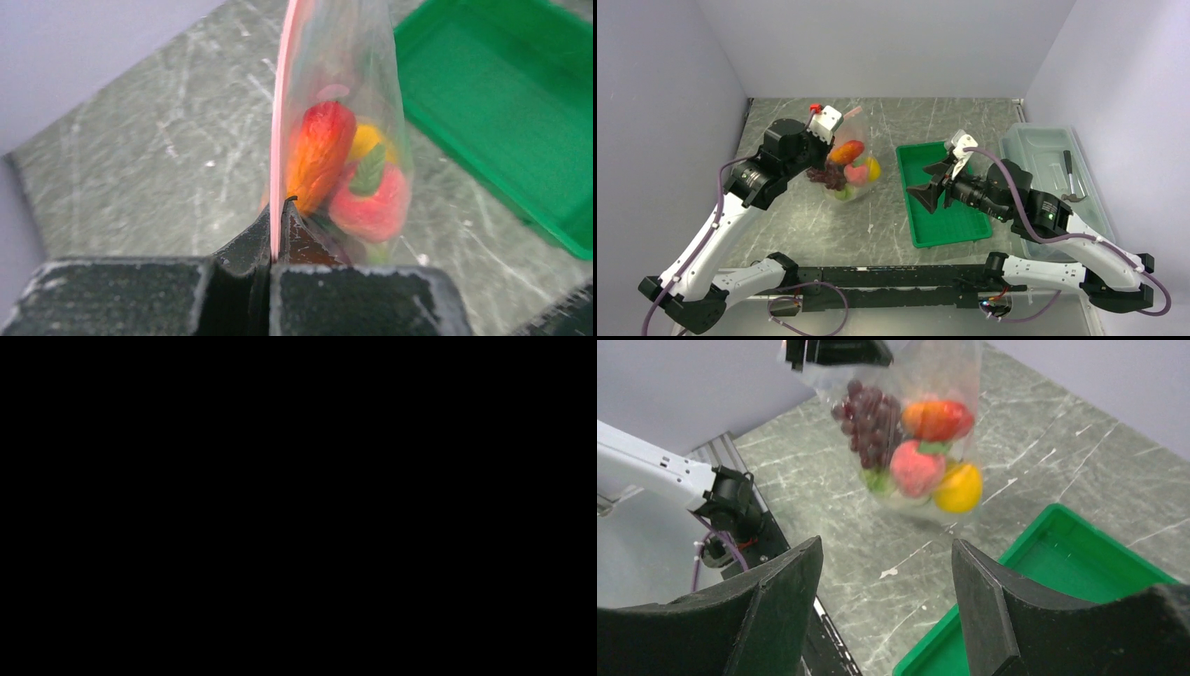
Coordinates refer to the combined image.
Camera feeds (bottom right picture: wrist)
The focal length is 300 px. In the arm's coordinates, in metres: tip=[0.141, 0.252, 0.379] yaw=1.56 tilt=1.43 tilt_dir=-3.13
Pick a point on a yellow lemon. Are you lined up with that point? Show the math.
Yellow lemon: at (958, 488)
Spot straight below the gripper: (924, 640)
Error right in the picture ≈ 0.059 m
Error up in the picture ≈ 0.175 m
Picture right, in the arm's axes = (cos(yaw), sin(yaw)) = (cos(1.56), sin(1.56)) = (0.011, 1.000)
Picture up, in the arm's axes = (-sin(yaw), cos(yaw)) = (-1.000, 0.011)
Move = error right * picture right + error up * picture up = 0.059 * (0.011, 1.000) + 0.175 * (-1.000, 0.011) = (-0.174, 0.061) m
New position = tip + move = (0.141, 0.252) + (-0.174, 0.061) = (-0.033, 0.313) m
Length of the move = sqrt((-0.174)^2 + 0.061^2) = 0.184 m
Lined up (within 0.02 m)? 0.184 >= 0.02, so no
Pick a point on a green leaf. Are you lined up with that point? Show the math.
Green leaf: at (935, 448)
Spot straight below the gripper: (924, 640)
Error right in the picture ≈ 0.031 m
Error up in the picture ≈ 0.206 m
Picture right, in the arm's axes = (cos(yaw), sin(yaw)) = (cos(1.56), sin(1.56)) = (0.011, 1.000)
Picture up, in the arm's axes = (-sin(yaw), cos(yaw)) = (-1.000, 0.011)
Move = error right * picture right + error up * picture up = 0.031 * (0.011, 1.000) + 0.206 * (-1.000, 0.011) = (-0.206, 0.033) m
New position = tip + move = (0.141, 0.252) + (-0.206, 0.033) = (-0.065, 0.285) m
Length of the move = sqrt((-0.206)^2 + 0.033^2) = 0.209 m
Lined up (within 0.02 m)? 0.209 >= 0.02, so no
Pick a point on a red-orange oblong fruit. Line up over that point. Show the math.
Red-orange oblong fruit: at (937, 418)
Spot straight below the gripper: (924, 640)
Error right in the picture ≈ 0.036 m
Error up in the picture ≈ 0.220 m
Picture right, in the arm's axes = (cos(yaw), sin(yaw)) = (cos(1.56), sin(1.56)) = (0.011, 1.000)
Picture up, in the arm's axes = (-sin(yaw), cos(yaw)) = (-1.000, 0.011)
Move = error right * picture right + error up * picture up = 0.036 * (0.011, 1.000) + 0.220 * (-1.000, 0.011) = (-0.220, 0.038) m
New position = tip + move = (0.141, 0.252) + (-0.220, 0.038) = (-0.079, 0.290) m
Length of the move = sqrt((-0.220)^2 + 0.038^2) = 0.223 m
Lined up to begin with (within 0.02 m)? 0.223 >= 0.02, so no
